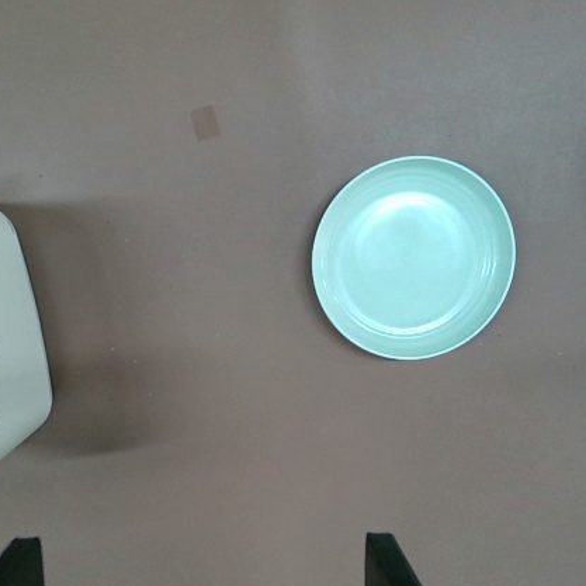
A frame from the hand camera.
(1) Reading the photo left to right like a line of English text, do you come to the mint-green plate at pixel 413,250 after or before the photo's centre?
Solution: after
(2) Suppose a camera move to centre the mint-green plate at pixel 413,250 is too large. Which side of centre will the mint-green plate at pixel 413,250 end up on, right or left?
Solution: left
